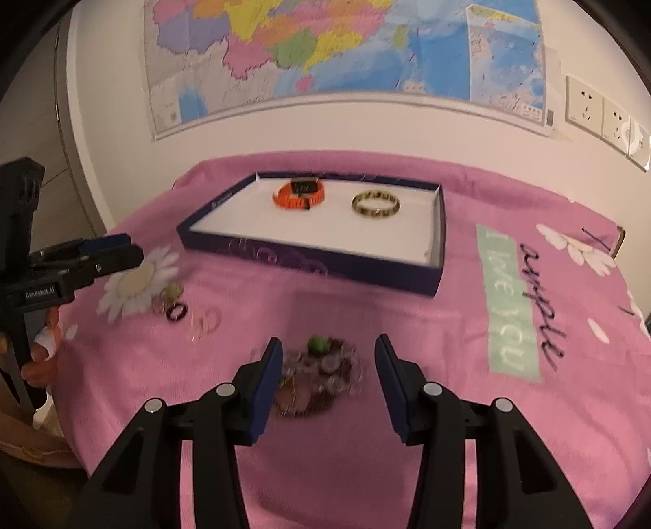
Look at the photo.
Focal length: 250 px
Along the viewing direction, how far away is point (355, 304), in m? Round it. 0.20 m.
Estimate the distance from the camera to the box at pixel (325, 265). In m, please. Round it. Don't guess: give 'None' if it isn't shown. 0.21 m.
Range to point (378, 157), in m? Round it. 0.38 m.
